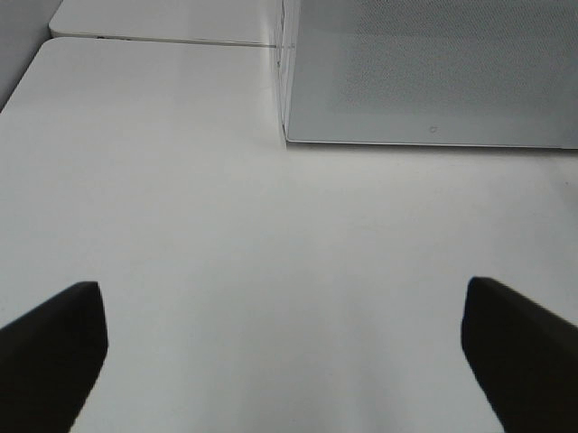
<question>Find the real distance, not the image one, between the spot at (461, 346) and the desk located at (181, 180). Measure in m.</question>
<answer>approx 0.316 meters</answer>
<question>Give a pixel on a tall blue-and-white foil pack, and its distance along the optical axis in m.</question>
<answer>I don't see any tall blue-and-white foil pack in this image.</answer>
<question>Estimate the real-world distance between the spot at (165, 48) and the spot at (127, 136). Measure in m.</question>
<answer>roughly 0.204 meters</answer>
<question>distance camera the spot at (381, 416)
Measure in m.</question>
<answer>It's roughly 0.333 meters from the lens.</answer>
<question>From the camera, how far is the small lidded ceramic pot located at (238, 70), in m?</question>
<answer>I can't spot any small lidded ceramic pot.</answer>
